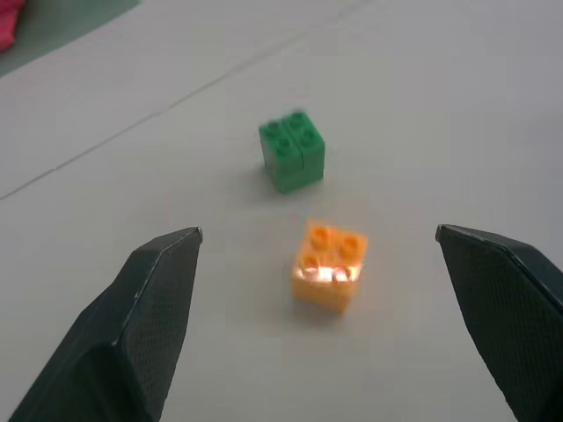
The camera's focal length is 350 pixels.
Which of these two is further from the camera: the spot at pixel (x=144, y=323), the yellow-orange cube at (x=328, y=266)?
The yellow-orange cube at (x=328, y=266).
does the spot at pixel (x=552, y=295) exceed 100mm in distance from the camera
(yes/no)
No.
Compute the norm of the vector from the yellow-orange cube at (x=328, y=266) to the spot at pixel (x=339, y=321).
34mm.
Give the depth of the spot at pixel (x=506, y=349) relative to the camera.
71mm.
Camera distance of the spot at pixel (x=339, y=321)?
186mm.
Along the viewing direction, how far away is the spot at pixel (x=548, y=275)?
65mm.
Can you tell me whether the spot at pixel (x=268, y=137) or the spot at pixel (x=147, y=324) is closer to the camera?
The spot at pixel (x=147, y=324).
